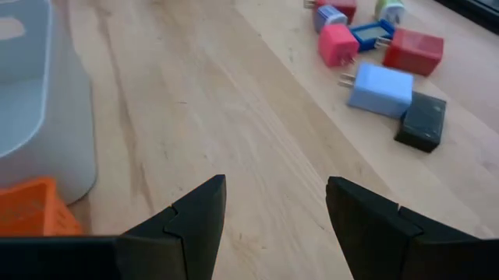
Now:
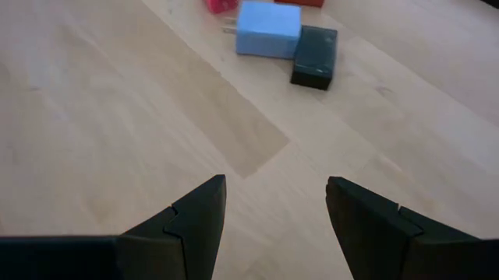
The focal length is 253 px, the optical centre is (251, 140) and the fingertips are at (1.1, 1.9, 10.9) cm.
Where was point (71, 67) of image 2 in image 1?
[211, 91]
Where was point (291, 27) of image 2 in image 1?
[404, 92]
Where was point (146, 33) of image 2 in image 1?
[271, 74]
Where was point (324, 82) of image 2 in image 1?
[430, 146]
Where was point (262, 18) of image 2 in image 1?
[378, 80]
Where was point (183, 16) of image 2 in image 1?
[302, 65]
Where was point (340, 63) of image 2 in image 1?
[445, 131]
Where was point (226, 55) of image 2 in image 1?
[337, 105]
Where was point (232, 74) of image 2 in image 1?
[342, 123]
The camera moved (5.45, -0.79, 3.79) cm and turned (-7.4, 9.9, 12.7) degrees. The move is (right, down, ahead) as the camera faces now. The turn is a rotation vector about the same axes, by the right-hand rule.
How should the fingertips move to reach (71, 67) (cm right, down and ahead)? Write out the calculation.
Match in image 1: (211, 91)
Lens distortion: small
Corrected for the turn = (211, 91) rotated by (7.4, -9.9, -12.7) degrees = (148, 69)
Disparity in x = 148 - 71 = 77 px
Pixels from centre = 148 - 251 = -103 px
Depth = (focal length · move right - pixels from centre · move ahead) / disparity = (253 · 5.45 - (-103) · 3.79) / 77 = (1378.85 - (-390.37)) / 77 = 1769.22 / 77 = 23.0 cm
Right of the camera ≈ -16.6 cm
Down from the camera ≈ -6.7 cm
Offset = (right, down, depth) - fingertips = (-16.6, -6.7, 23.0) - (1.1, 1.9, 10.9) = (-17.7, -8.6, 12.1) cm
Between the fingers? no
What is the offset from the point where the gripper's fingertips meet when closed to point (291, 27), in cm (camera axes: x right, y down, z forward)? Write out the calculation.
Match in image 1: (404, 92)
Lens distortion: small
Corrected for the turn = (404, 92) rotated by (7.4, -9.9, -12.7) degrees = (338, 36)
Disparity in x = 338 - 291 = 47 px
Pixels from centre = 338 - 251 = 87 px
Depth = (focal length · move right - pixels from centre · move ahead) / disparity = (253 · 5.45 - 87 · 3.79) / 47 = (1378.85 - 329.73) / 47 = 1049.12 / 47 = 22.3 cm
Right of the camera = (x - centre x) · depth / focal length = (291 - 251) · 22.3 / 253 = 3.5 cm
Down from the camera = (y - centre y) · depth / focal length = (27 - 140) · 22.3 / 253 = -10.0 cm
Offset = (right, down, depth) - fingertips = (3.5, -10.0, 22.3) - (1.1, 1.9, 10.9) = (2.4, -11.9, 11.4) cm
Between the fingers? no
